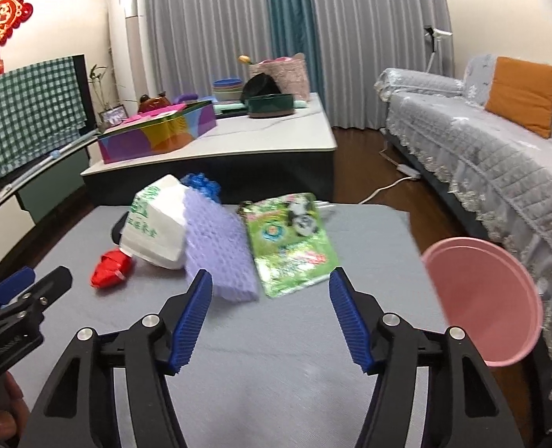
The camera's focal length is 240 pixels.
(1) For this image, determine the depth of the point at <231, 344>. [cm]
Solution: Roughly 21.2 cm.
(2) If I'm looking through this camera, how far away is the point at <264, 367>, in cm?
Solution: 19.0 cm or so.
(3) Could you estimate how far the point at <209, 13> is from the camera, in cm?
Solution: Roughly 149.5 cm from the viewpoint.
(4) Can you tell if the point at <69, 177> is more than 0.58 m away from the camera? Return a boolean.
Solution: True
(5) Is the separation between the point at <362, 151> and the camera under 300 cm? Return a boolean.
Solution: True
